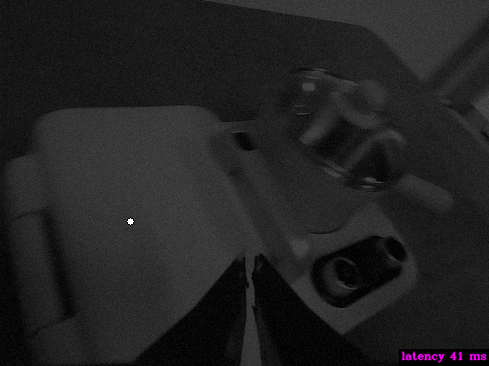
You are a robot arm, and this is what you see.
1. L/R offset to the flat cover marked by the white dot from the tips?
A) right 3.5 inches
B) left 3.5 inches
B)
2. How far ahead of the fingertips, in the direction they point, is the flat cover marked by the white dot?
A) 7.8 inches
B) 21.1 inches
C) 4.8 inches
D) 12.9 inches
C)
